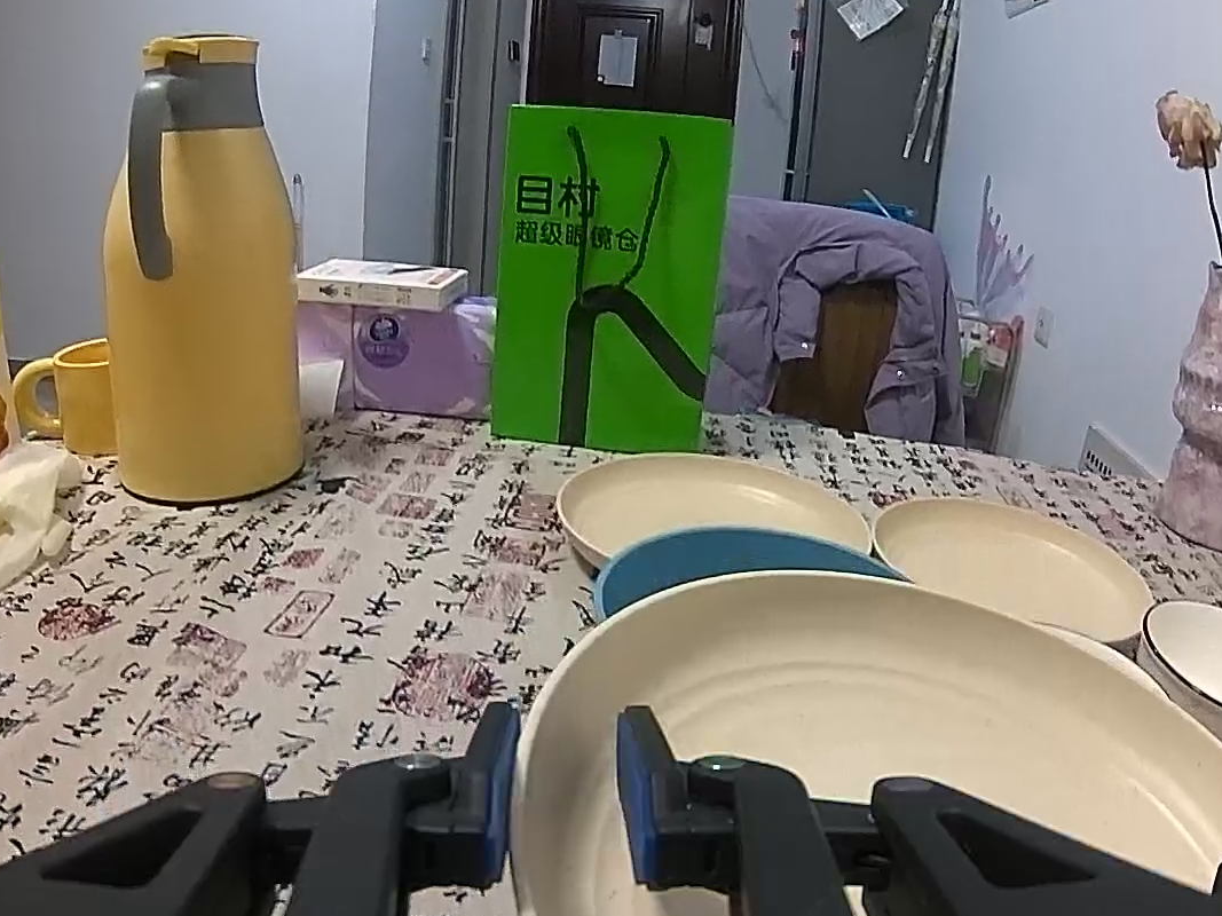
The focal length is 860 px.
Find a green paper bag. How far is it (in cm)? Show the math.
Pixel: (617, 203)
Edge pixels: (500, 272), (716, 287)
Size in pixels = √((716 - 500)² + (287 - 272)²) = 217 px
Real size ≈ 16.7 cm
Depth = focal length × real size / size in pixels = 860 × 16.7 / 217 = 66.2 cm
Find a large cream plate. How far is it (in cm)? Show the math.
Pixel: (636, 498)
Edge pixels: (559, 513), (839, 499)
Size in pixels = √((839 - 559)² + (513 - 499)²) = 280 px
Real size ≈ 19.0 cm
Depth = focal length × real size / size in pixels = 860 × 19.0 / 280 = 58.4 cm
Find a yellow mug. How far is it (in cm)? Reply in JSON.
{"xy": [83, 426], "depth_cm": 60.2}
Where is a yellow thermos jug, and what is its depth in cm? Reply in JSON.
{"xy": [197, 224], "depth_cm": 47.1}
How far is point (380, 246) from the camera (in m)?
2.962
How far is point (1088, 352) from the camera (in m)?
1.564
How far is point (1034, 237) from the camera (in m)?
1.889
